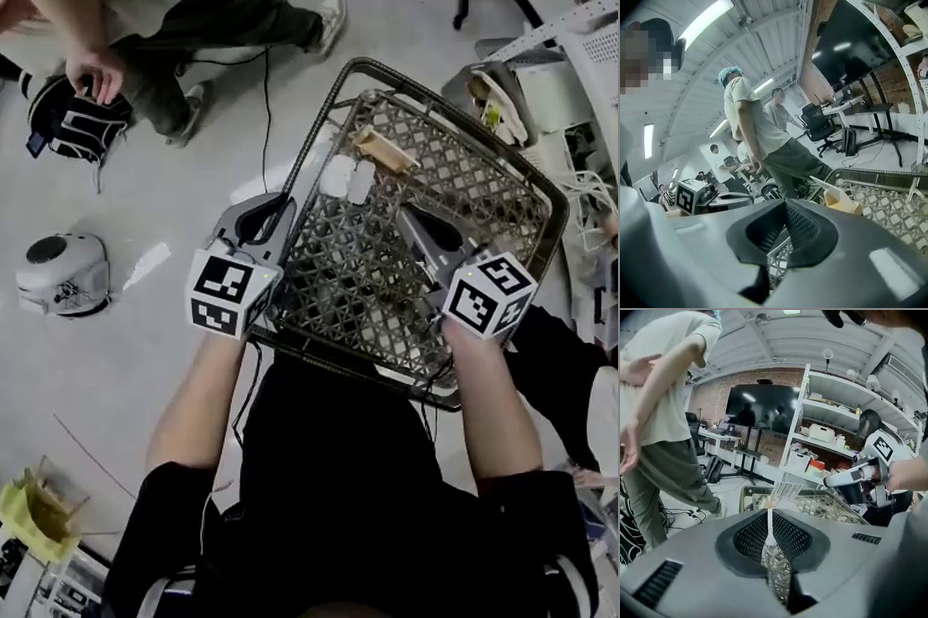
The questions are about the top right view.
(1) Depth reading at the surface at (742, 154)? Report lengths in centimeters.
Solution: Around 151.7cm
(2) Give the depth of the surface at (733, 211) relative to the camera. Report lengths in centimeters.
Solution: Around 7.8cm
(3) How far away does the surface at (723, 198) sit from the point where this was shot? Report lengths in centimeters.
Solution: Around 23.5cm
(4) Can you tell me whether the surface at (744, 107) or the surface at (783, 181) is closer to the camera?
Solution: The surface at (744, 107)
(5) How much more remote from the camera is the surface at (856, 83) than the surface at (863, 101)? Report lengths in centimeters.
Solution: Around 28.0cm
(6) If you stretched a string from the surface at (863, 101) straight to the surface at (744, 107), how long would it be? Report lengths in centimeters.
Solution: Around 132.1cm
